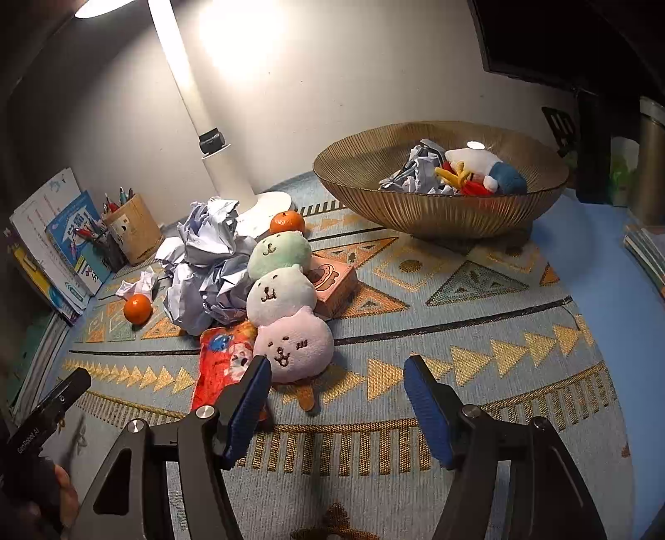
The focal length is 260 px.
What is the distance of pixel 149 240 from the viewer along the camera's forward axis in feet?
1.268

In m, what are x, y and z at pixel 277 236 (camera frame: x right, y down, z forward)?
(-0.043, -0.042, 0.182)

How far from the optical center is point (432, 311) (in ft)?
0.554

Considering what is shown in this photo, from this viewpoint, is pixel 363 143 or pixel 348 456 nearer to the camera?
pixel 348 456

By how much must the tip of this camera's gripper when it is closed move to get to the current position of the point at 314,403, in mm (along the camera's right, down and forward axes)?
(-14, 29, 15)

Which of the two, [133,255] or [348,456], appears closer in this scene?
[348,456]

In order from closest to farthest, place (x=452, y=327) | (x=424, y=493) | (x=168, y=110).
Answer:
(x=424, y=493)
(x=452, y=327)
(x=168, y=110)

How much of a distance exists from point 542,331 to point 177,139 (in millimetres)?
535

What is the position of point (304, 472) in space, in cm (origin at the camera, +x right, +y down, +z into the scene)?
(-1.7, 9.7, 11.5)

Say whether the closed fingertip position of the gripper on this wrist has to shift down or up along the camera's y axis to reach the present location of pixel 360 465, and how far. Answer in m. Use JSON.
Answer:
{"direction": "down", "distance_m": 0.053}

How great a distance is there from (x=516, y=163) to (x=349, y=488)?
1.141 feet

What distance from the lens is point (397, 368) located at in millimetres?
147

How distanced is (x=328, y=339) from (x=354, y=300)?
5.6 cm

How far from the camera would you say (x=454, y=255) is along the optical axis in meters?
0.200

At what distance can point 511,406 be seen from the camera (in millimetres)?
108

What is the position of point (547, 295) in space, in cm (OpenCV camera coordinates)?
(16.1, 0.1, 14.6)

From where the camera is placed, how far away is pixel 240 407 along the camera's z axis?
78 millimetres

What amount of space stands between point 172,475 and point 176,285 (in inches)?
6.03

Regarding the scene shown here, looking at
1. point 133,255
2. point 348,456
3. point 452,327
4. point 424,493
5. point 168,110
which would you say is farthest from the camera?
point 133,255

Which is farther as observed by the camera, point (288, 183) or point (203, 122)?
point (288, 183)

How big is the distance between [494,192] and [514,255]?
5.7 cm

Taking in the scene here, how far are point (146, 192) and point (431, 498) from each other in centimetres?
60.2

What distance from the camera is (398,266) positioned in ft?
0.685

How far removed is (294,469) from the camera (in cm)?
11.7

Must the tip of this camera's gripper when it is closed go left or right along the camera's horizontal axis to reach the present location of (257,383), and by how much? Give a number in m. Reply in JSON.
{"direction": "left", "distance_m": 0.033}

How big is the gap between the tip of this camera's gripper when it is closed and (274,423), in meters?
0.058

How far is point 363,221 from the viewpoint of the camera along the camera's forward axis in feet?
0.891
